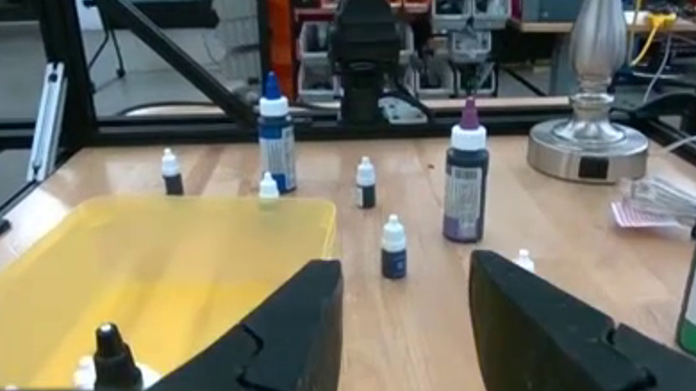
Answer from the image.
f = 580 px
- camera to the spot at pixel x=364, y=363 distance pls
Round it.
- around 35 cm
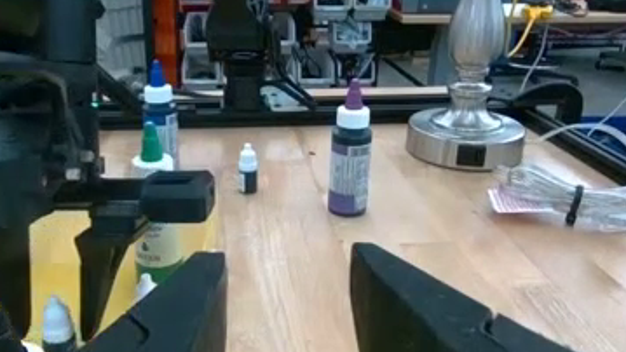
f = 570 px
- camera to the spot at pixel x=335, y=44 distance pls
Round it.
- around 224 cm
